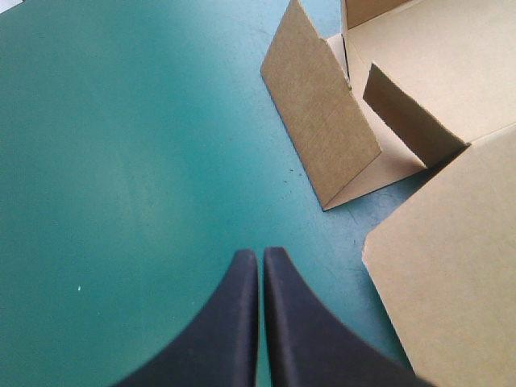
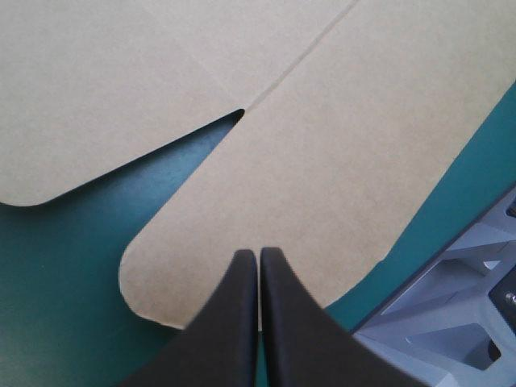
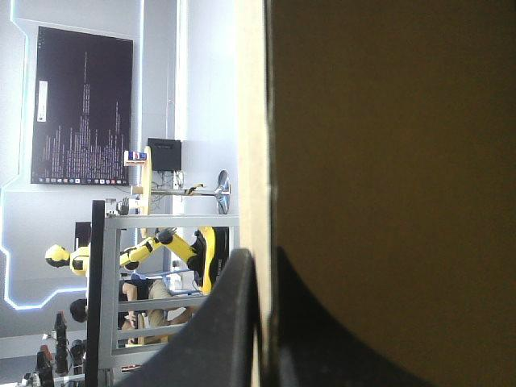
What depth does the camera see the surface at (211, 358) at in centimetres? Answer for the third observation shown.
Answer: 6.6 centimeters
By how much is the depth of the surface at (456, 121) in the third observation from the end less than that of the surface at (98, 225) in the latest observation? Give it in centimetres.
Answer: 145.0 centimeters
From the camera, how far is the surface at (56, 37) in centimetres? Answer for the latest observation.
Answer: 629.1 centimeters
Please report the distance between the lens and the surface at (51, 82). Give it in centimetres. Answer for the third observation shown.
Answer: 613.1 centimeters
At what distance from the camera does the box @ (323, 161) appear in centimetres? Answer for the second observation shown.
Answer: 20.7 centimeters
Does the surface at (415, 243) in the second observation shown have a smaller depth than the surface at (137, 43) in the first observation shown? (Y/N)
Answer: Y
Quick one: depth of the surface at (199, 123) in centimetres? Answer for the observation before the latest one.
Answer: 19.6 centimeters
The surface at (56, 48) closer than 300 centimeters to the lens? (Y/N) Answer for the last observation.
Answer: N
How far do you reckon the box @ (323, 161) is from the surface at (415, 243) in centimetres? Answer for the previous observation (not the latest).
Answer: 6.7 centimeters
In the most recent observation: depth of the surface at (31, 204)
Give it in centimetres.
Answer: 573.6 centimeters
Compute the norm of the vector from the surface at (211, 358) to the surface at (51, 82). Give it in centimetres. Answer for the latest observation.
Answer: 695.3 centimeters
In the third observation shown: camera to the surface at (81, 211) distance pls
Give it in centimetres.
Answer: 597.5 centimeters
